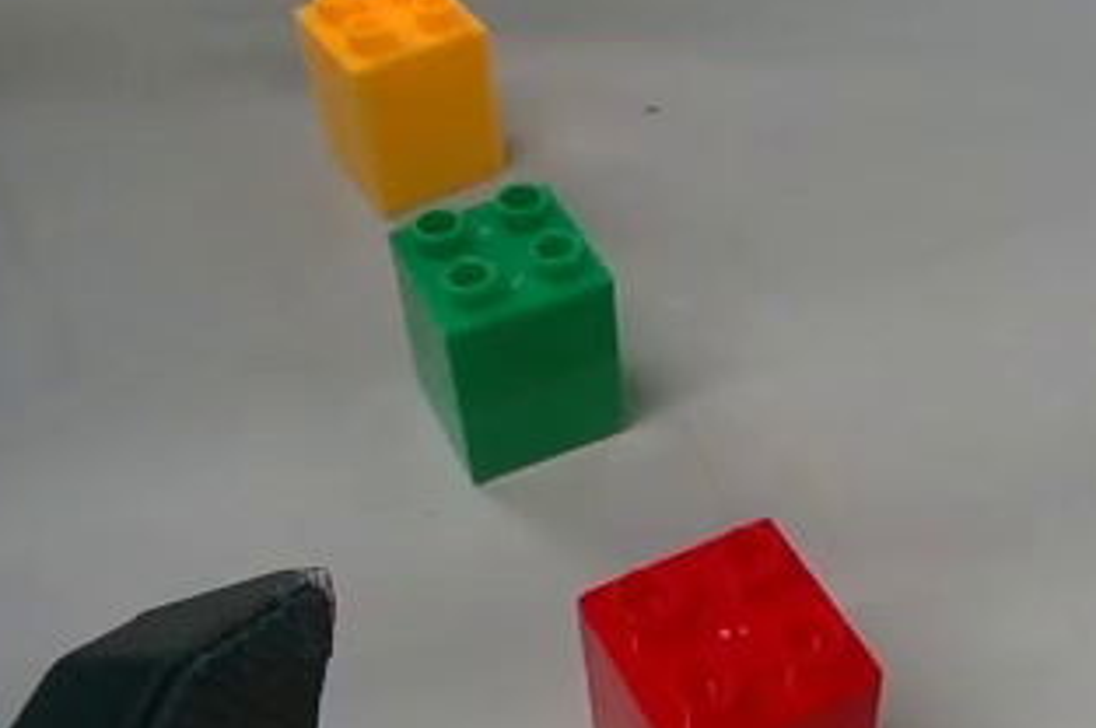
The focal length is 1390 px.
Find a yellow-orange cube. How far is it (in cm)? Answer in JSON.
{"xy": [397, 50], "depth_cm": 27.5}
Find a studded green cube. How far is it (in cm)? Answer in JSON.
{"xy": [505, 288], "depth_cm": 22.9}
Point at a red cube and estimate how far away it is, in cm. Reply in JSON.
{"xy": [733, 680], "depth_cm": 17.9}
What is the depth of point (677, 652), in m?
0.182
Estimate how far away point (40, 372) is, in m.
0.266
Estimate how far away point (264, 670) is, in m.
0.087
